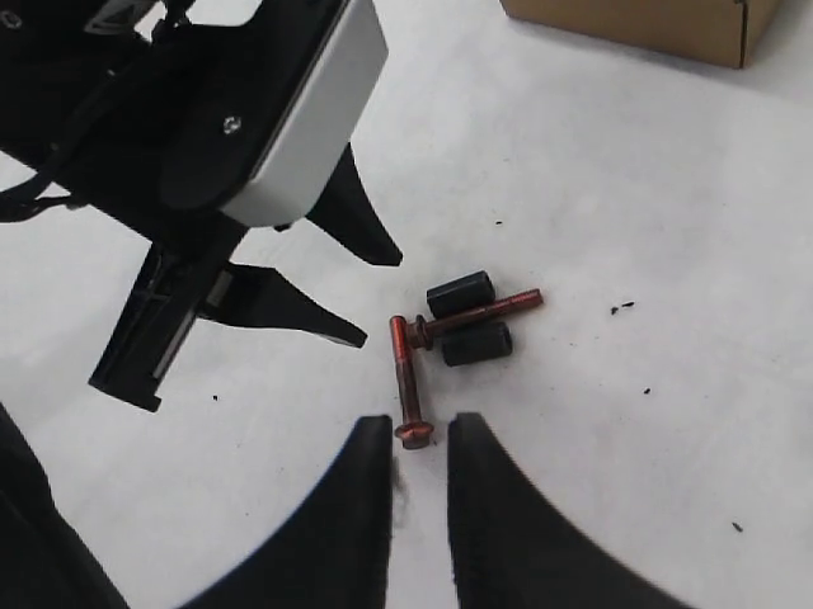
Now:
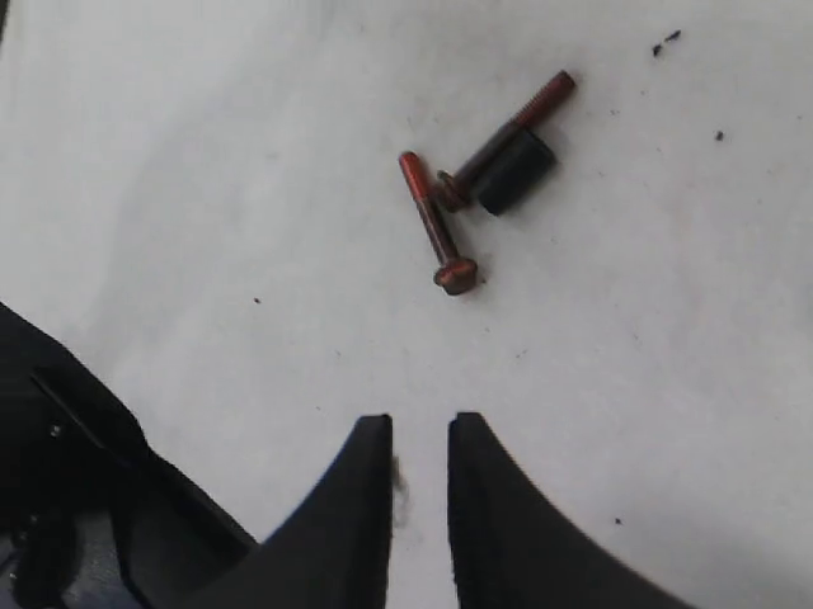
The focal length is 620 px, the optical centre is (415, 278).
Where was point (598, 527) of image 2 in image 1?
out of view
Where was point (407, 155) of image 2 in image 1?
[397, 318]
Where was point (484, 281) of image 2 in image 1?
[435, 443]
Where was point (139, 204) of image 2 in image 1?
[119, 268]
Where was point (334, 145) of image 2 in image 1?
[332, 283]
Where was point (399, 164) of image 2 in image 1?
[389, 325]
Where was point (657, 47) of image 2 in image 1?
[615, 308]
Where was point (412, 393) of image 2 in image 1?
hidden
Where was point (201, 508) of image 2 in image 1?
[96, 584]
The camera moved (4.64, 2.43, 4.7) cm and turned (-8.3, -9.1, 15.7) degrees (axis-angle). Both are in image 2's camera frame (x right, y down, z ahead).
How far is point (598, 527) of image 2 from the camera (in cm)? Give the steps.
Match in image 1: out of view, so can't triangulate
Depth by eye ≈ 23.2 cm
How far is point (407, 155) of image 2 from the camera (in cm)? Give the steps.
Match in image 1: (397, 318)
Lens distortion: small
Without the rotation = (397, 318) rotated by (8.3, 9.1, -15.7) degrees = (494, 219)
Disparity in x = 494 - 407 = 87 px
Pixels from centre = 494 - 415 = 79 px
Depth = (focal length × move right - pixels from centre × move ahead) / disparity = (620 × 4.64 - 79 × 4.7) / 87 = (2876.8 - 371.3) / 87 = 2505.5 / 87 = 28.8 cm
